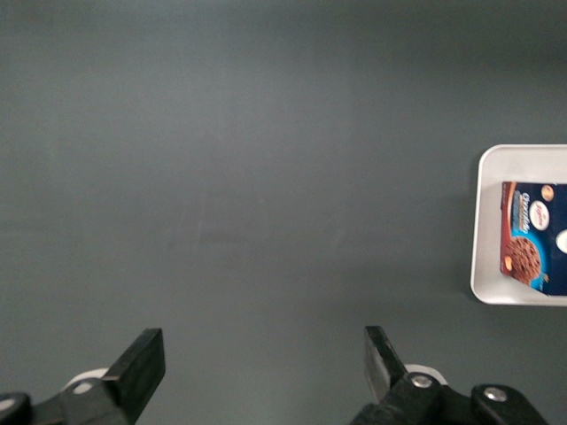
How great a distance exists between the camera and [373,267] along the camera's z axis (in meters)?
0.570

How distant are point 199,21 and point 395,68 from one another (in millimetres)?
318

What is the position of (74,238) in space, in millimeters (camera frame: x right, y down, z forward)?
(-369, 38, 596)

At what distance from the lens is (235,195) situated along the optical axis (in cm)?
57.0

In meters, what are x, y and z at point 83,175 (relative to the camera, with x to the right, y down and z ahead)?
(-0.345, -0.071, 0.582)

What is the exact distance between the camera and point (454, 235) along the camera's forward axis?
1.825ft

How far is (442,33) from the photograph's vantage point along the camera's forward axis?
52.2 centimetres

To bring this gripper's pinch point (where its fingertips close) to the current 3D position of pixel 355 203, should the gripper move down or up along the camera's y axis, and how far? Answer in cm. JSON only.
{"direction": "up", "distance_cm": 7.5}

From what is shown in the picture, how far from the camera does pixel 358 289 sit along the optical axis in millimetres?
576

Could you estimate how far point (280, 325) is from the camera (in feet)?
1.938

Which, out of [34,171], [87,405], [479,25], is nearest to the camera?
[87,405]

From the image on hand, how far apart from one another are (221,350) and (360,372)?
0.244 m

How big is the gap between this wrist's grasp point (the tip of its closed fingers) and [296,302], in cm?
43.2

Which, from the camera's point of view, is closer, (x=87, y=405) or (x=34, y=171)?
(x=87, y=405)

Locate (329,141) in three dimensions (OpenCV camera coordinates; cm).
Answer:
(6.9, -12.2, 55.1)

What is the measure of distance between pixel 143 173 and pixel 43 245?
0.227m

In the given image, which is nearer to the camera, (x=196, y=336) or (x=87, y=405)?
(x=87, y=405)

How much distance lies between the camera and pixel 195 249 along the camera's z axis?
585mm

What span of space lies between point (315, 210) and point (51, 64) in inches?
19.58

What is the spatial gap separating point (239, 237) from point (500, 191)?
429 millimetres

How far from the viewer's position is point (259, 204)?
1.869 feet

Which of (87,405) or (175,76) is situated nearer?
(87,405)

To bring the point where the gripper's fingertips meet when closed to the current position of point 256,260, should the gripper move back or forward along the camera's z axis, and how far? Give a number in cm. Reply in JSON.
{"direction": "forward", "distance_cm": 41.7}

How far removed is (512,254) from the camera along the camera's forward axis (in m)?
0.527

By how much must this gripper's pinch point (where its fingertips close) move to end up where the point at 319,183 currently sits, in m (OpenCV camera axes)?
(0.066, -0.107, 0.396)

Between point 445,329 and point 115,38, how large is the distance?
72.5 centimetres

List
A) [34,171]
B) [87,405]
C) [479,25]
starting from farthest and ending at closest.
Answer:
[34,171], [479,25], [87,405]
